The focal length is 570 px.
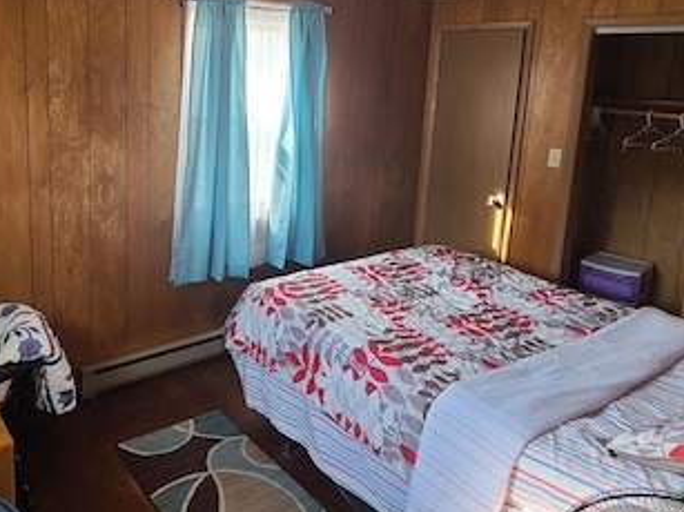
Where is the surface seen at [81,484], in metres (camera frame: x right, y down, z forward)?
(-1.04, 0.88, 2.24)

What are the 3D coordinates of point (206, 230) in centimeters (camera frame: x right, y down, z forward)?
(-74, -14, 295)

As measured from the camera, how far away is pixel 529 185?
3617 millimetres

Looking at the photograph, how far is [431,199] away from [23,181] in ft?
8.85

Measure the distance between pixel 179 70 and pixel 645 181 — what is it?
2.99 m

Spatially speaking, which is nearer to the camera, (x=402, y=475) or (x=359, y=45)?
(x=402, y=475)

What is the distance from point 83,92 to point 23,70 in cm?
28

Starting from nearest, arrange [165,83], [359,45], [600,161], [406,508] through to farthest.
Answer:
[406,508] < [165,83] < [359,45] < [600,161]

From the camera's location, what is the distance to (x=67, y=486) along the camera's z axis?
87.2 inches

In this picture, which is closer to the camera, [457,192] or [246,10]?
[246,10]

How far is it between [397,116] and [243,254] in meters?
1.47

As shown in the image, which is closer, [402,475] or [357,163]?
[402,475]

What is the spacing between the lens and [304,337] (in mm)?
2399

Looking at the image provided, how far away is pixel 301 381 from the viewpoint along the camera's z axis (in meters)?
2.38

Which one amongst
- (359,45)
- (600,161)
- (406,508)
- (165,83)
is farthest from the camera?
(600,161)

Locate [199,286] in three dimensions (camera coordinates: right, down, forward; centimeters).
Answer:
(-82, 16, 316)

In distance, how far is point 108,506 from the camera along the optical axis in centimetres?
216

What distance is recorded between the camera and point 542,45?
340 cm

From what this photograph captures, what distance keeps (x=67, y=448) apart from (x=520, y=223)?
2.75 m

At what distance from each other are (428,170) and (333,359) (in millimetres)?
2130

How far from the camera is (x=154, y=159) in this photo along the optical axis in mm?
2726

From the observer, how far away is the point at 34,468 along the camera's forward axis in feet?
7.44

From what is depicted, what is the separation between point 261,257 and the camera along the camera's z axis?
3.38 metres
